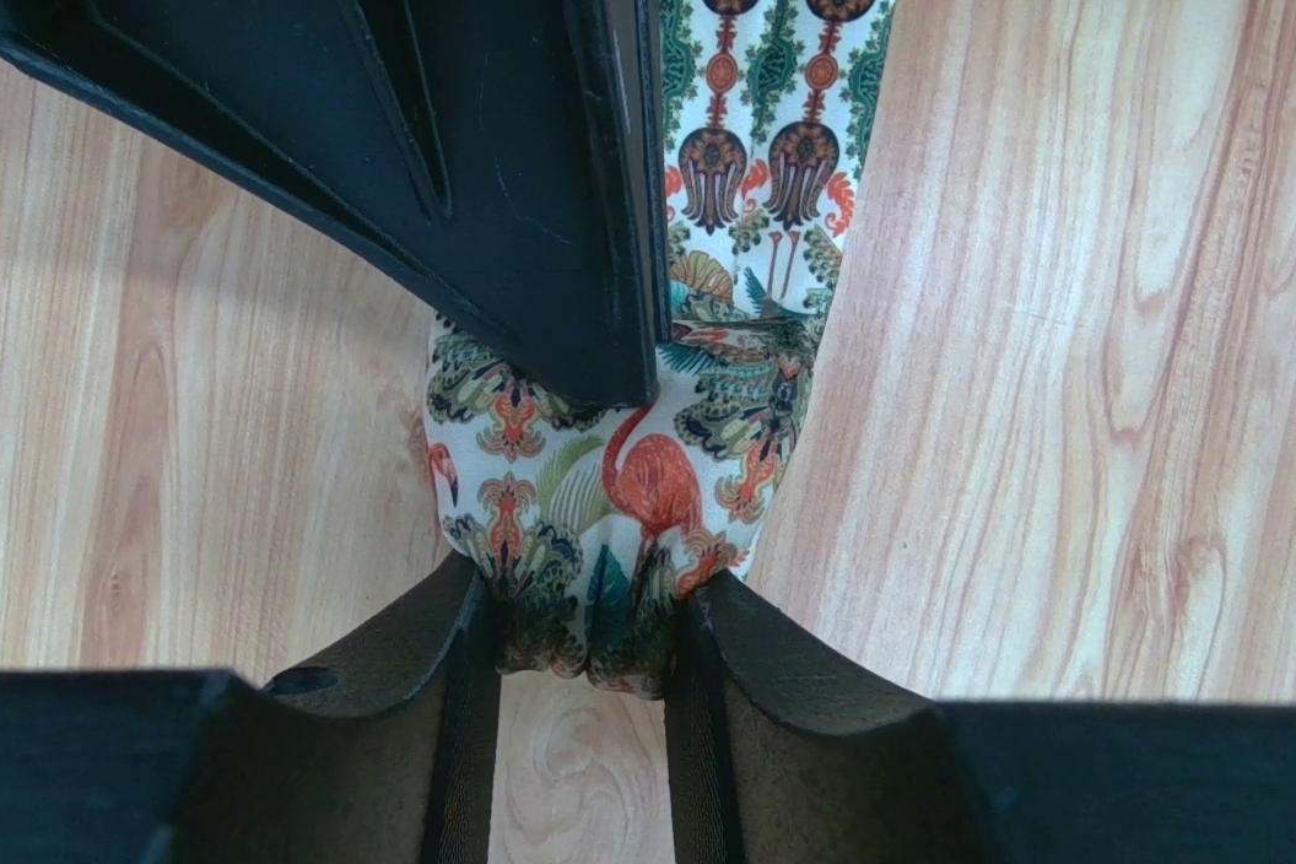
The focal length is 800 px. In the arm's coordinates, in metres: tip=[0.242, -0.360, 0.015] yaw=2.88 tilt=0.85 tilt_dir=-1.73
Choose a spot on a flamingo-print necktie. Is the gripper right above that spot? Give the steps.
Flamingo-print necktie: pixel (606, 503)
Where the gripper would land: (588, 531)
Offset right in the image ≈ 0.007 m
Offset up in the image ≈ 0.010 m
Image right, in the arm's axes = (cos(yaw), sin(yaw)) = (cos(2.88), sin(2.88)) = (-0.966, 0.259)
Image up, in the arm's axes = (-sin(yaw), cos(yaw)) = (-0.259, -0.966)
Move = offset right · image right + offset up · image up = 0.007 · (-0.966, 0.259) + 0.010 · (-0.259, -0.966) = (-0.009, -0.008) m
Goal = tip + move = (0.242, -0.360) + (-0.009, -0.008) = (0.233, -0.368) m
Length of the move = √((-0.009)² + (-0.008)²) = 0.012 m
Lined up (within 0.02 m)? 0.012 < 0.02, so yes
